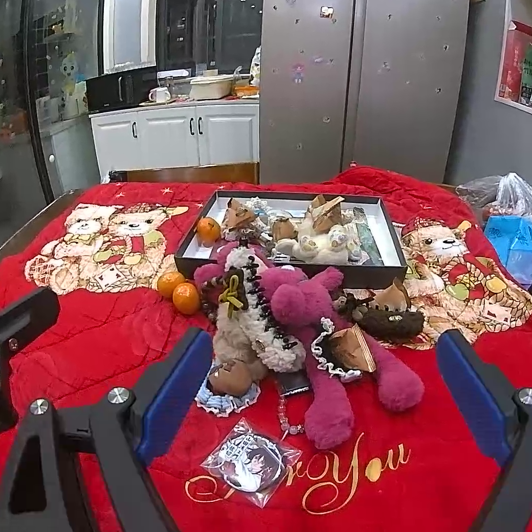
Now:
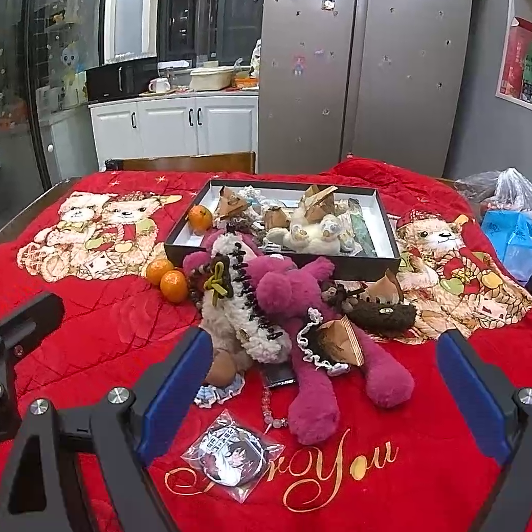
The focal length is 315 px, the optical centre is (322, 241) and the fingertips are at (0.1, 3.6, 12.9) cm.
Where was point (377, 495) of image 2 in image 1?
[392, 496]
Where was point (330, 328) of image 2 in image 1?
[343, 337]
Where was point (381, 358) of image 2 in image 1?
[392, 364]
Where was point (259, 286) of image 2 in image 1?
[274, 298]
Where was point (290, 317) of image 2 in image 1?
[303, 326]
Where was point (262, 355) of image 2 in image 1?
[278, 365]
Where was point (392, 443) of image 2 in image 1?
[405, 446]
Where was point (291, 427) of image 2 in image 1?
[308, 433]
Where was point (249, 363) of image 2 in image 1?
[264, 373]
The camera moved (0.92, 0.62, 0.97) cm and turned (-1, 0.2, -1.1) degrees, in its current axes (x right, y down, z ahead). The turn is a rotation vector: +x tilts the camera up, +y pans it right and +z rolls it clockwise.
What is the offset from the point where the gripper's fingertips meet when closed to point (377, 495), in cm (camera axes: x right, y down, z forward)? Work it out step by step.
Same point in image 1: (392, 496)
Lens distortion: too large to triangulate
Estimated depth: about 18.7 cm
Right of the camera: about 4.4 cm
Down from the camera: about 20.2 cm
From the fingertips = (right, down, depth) - fingertips = (4.4, 20.2, 18.7) - (0.1, 3.6, 12.9) = (4.3, 16.6, 5.8) cm
Between the fingers? no
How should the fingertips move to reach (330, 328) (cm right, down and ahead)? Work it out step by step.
Same point in image 1: (343, 337)
Lens distortion: small
Corrected for the turn = (343, 337) rotated by (1, -0.2, 1.1) degrees = (340, 331)
Disparity in x = 340 - 330 = 10 px
Pixels from centre = 340 - 322 = 18 px
Depth = (focal length * move right - pixels from centre * move ahead) / disparity = (315 * 0.92 - 18 * 0.97) / 10 = (289.8 - 17.46) / 10 = 272.34 / 10 = 27.2 cm
Right of the camera: about 0.7 cm
Down from the camera: about 7.7 cm
From the fingertips = (right, down, depth) - fingertips = (0.7, 7.7, 27.2) - (0.1, 3.6, 12.9) = (0.6, 4.1, 14.3) cm
Between the fingers? no
